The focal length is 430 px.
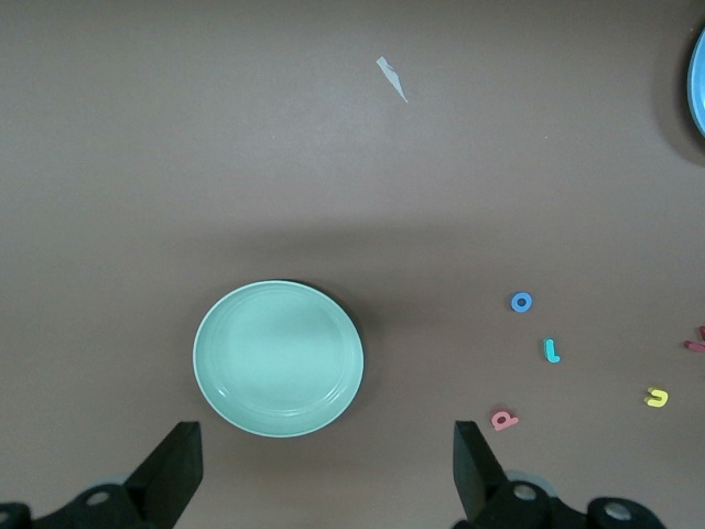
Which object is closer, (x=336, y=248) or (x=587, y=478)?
(x=336, y=248)

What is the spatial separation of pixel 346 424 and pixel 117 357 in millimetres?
295

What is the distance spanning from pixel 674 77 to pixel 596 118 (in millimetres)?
94

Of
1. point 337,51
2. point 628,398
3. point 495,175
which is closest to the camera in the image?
point 337,51

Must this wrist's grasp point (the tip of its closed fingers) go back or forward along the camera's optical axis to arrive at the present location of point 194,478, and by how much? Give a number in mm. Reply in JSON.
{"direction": "back", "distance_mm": 20}

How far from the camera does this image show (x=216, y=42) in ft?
1.467

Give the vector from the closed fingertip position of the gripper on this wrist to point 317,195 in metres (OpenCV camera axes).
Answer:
(-0.033, -0.146, 0.320)

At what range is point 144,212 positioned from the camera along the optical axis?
0.482m

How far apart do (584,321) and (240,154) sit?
0.457 metres

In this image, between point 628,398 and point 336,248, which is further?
point 628,398

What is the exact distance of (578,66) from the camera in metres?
0.465

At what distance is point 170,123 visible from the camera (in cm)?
46.3

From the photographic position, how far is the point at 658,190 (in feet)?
1.629

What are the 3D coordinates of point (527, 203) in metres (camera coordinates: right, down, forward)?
(0.199, -0.077, 0.495)

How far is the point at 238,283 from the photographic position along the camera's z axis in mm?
503

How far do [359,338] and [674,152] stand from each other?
0.422 m

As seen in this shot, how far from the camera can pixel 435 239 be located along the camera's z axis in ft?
1.640

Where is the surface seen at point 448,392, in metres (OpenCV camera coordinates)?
(0.118, 0.157, 0.541)

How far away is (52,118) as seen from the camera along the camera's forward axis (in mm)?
457

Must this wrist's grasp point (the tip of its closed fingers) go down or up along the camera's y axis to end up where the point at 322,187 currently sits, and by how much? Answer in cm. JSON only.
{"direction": "up", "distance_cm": 15.4}

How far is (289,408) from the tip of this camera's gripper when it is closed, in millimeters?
386

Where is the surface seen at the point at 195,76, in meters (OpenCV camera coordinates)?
(-0.172, -0.206, 0.454)

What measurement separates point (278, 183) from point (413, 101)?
0.175m

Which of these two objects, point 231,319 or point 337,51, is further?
point 231,319

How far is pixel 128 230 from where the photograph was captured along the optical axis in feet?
1.593

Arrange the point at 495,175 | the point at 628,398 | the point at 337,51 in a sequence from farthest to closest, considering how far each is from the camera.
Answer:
the point at 628,398, the point at 495,175, the point at 337,51

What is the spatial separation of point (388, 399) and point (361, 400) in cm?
3.4
